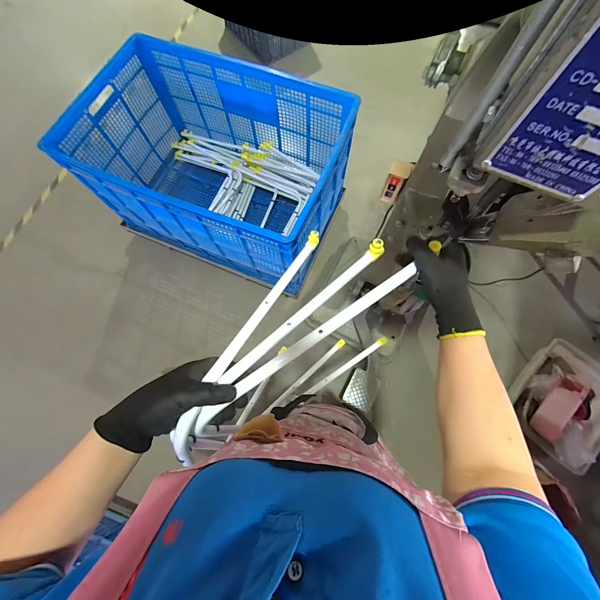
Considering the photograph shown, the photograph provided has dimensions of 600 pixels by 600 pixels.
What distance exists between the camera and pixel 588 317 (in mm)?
1511

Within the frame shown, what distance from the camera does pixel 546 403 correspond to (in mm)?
1236

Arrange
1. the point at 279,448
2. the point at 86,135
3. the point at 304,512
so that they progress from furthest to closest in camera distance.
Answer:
the point at 86,135 > the point at 279,448 > the point at 304,512

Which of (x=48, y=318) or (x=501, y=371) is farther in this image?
(x=48, y=318)

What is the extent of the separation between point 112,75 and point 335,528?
162.2 cm

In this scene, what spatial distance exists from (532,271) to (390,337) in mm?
766

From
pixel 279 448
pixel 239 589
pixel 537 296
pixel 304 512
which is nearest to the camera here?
pixel 239 589

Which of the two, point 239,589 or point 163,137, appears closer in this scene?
point 239,589

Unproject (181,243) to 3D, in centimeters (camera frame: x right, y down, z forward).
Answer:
(-58.4, -28.0, 135.5)

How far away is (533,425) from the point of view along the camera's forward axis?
1.25 metres

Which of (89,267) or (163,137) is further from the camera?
(89,267)

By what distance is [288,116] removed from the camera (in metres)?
1.26

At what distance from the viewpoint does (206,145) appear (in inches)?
60.36

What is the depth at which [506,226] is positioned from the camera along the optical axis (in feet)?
0.88

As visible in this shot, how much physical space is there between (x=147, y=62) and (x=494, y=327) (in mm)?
2077

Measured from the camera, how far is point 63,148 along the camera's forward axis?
1020 mm

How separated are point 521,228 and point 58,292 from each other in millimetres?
2152

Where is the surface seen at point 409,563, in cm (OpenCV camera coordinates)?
(6.3, 15.2, 15.8)

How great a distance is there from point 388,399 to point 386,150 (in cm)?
132.2

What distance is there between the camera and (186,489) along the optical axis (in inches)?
7.85

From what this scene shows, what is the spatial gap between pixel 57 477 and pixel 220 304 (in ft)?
4.05

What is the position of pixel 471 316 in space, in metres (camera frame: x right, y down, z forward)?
(0.214, 0.021, 0.342)

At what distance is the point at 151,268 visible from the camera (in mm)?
1563
